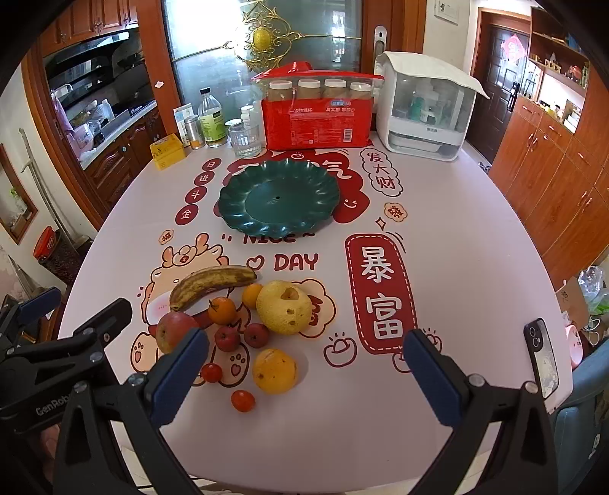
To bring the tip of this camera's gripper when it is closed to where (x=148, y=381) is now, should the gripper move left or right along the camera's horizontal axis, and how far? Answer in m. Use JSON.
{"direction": "left", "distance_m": 0.057}

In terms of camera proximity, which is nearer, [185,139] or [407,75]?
[407,75]

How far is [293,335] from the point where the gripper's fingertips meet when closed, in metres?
0.187

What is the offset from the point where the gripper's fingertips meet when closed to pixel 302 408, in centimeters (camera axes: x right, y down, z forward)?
(-0.6, 14.6, 11.9)

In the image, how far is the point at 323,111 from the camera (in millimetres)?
488

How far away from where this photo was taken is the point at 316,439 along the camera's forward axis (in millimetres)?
223

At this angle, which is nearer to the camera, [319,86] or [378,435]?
[378,435]

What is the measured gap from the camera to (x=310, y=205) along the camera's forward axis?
43.3 cm

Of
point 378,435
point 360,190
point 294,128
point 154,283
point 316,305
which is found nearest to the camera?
point 378,435

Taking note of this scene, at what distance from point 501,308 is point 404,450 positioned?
0.296 meters

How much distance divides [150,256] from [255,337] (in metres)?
0.290

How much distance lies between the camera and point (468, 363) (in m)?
0.262

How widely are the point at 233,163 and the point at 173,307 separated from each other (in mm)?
416

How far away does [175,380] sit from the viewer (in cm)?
7.0

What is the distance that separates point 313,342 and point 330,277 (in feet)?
0.344

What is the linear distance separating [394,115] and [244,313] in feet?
1.888

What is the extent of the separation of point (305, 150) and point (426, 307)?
0.495 meters

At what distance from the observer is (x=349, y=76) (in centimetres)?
43.5

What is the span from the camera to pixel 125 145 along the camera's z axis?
112.4 centimetres

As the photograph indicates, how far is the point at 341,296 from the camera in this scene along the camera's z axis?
0.336 metres

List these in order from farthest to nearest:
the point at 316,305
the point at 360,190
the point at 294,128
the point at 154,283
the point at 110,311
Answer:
the point at 294,128, the point at 360,190, the point at 154,283, the point at 316,305, the point at 110,311

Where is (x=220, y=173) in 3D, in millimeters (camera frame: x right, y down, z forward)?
(-217, -226, 537)

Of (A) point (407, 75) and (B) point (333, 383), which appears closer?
(B) point (333, 383)

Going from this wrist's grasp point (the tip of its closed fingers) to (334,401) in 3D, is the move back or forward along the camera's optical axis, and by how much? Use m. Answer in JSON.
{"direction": "forward", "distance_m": 0.123}

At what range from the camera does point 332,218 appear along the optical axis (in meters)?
0.428

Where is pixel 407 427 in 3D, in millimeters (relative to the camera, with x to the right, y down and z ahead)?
(131, 213, 223)

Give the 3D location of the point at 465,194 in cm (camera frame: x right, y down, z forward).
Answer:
(41.3, -17.4, 48.1)
